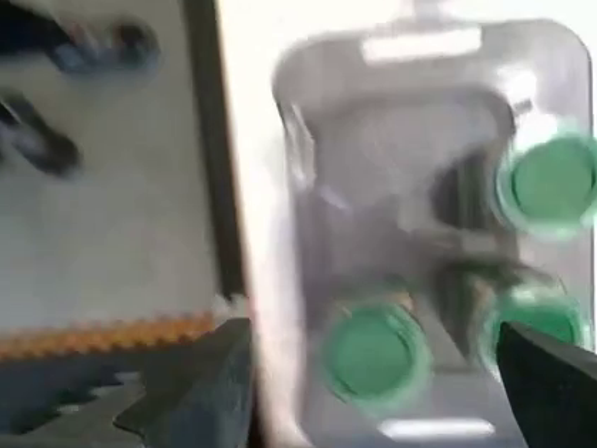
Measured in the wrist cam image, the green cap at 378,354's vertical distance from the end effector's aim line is 2 inches down.
